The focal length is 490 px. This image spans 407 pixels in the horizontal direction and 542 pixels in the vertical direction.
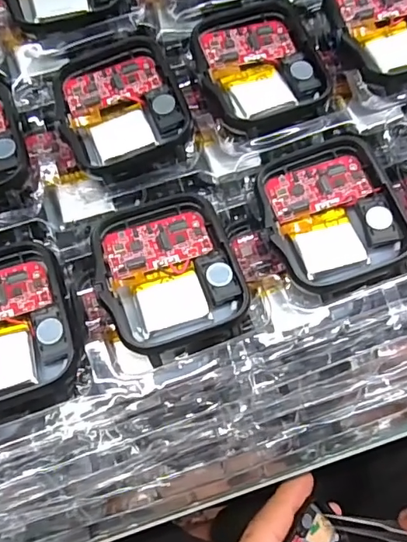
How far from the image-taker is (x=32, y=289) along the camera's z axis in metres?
0.137

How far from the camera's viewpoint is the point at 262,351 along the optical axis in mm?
166

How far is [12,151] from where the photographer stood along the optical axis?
14.5 cm

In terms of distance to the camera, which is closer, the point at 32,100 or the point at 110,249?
the point at 110,249

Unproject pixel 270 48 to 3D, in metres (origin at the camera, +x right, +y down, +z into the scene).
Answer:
(0.022, -0.073, 0.162)

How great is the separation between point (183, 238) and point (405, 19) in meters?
0.108

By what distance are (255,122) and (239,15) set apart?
39mm

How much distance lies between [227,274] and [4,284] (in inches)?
2.45

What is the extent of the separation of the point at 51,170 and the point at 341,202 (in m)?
0.093

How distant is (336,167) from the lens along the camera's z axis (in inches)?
5.80

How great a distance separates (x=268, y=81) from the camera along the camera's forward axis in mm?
159

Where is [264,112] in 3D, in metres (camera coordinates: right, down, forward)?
(0.019, -0.050, 0.155)

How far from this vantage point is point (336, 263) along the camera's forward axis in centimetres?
13.8

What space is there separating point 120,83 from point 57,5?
0.126 ft

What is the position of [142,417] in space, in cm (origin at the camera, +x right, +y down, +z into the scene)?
(-2.0, 4.8, 15.9)

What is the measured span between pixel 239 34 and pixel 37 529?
18.5 cm

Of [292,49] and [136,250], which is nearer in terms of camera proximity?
[136,250]

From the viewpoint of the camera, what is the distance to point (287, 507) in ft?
0.803

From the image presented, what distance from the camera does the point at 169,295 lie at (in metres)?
0.137

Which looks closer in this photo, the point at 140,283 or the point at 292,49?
the point at 140,283

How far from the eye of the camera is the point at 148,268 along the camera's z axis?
13.8 cm
